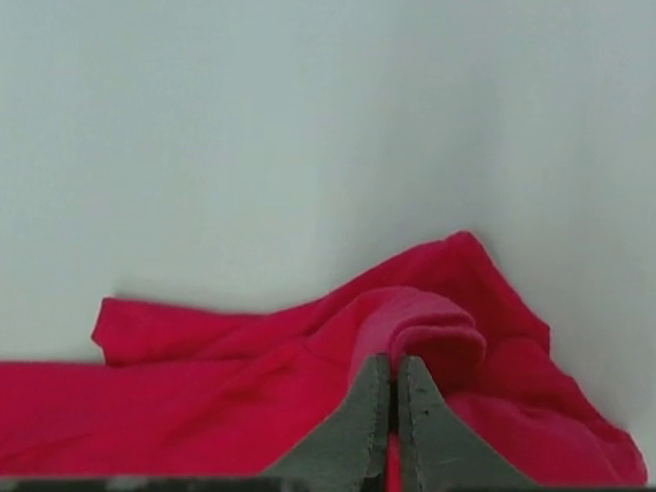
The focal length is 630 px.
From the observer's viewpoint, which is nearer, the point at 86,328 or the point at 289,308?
the point at 289,308

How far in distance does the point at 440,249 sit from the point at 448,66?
111 millimetres

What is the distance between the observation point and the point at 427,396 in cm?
11.1

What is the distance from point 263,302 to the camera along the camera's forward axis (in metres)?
0.380

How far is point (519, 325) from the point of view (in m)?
0.314

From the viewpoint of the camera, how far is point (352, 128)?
382 mm

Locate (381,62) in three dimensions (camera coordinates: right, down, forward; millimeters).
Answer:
(32, -109, 384)

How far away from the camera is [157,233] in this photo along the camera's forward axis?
0.417m

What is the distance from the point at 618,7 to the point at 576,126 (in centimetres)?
7.1

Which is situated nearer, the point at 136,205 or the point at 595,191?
the point at 595,191

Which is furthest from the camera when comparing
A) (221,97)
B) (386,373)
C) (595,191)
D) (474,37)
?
(221,97)

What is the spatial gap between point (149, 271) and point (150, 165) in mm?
70

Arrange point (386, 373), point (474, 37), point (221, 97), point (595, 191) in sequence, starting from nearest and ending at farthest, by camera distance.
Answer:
point (386, 373)
point (595, 191)
point (474, 37)
point (221, 97)

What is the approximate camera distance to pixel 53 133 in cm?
46.4

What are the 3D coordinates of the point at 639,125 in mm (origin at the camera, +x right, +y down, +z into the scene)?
(164, -64, 322)

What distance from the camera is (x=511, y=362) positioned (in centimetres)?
29.4

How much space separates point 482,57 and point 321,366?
0.645 ft

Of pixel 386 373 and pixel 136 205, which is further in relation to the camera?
pixel 136 205

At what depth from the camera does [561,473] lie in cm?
22.5

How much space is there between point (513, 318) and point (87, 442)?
27.0 centimetres

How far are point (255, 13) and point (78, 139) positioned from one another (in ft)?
0.487

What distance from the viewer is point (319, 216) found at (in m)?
0.378

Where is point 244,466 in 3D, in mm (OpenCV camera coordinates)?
(-47, 123, 350)
